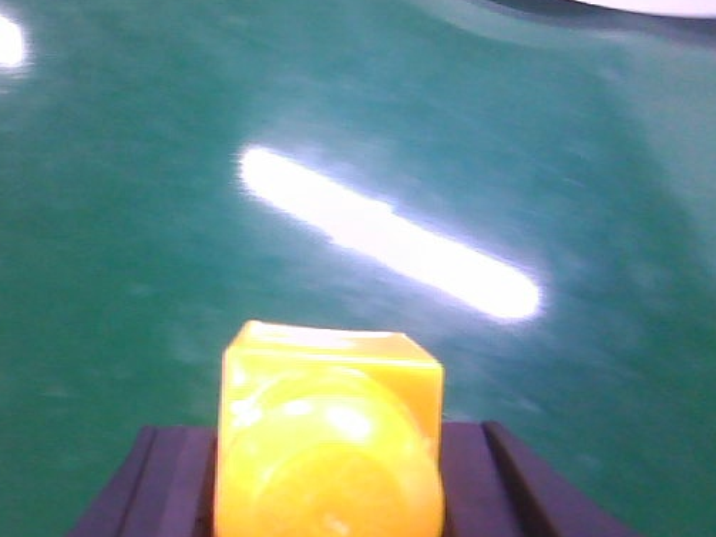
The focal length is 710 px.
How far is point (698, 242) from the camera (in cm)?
41.9
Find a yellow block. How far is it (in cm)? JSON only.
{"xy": [326, 499], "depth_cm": 8.8}
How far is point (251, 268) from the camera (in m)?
0.380
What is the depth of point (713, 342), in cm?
38.6
